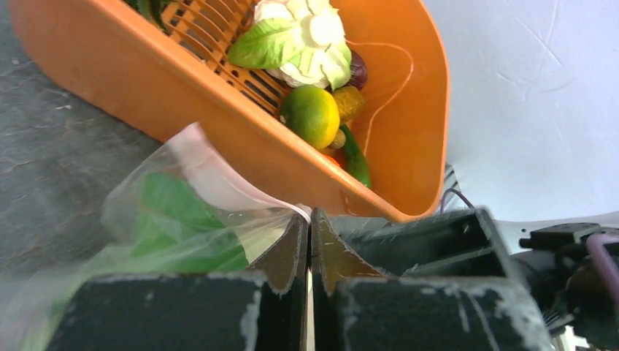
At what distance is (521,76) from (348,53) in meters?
0.447

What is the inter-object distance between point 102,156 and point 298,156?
18.0cm

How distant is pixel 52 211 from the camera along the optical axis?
9.31 inches

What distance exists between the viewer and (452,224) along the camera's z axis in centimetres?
17.2

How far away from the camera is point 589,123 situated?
0.584m

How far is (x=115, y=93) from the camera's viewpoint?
0.216 m

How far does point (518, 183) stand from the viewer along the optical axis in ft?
2.283

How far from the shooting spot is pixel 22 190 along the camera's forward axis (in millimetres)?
227

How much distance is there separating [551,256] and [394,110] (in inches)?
9.74

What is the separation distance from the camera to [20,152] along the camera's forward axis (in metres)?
0.229

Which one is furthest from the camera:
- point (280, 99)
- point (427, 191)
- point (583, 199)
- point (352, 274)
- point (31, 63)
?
point (583, 199)

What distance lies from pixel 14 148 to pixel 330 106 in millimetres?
267

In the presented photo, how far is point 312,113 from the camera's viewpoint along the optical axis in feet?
1.097

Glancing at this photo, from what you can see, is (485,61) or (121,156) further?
(485,61)

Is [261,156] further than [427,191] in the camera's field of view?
No

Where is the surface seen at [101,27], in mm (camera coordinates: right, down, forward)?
(-102, -71, 149)

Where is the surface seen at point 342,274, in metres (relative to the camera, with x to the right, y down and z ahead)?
(0.007, 0.024, 0.077)

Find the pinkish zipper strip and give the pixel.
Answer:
(219, 175)
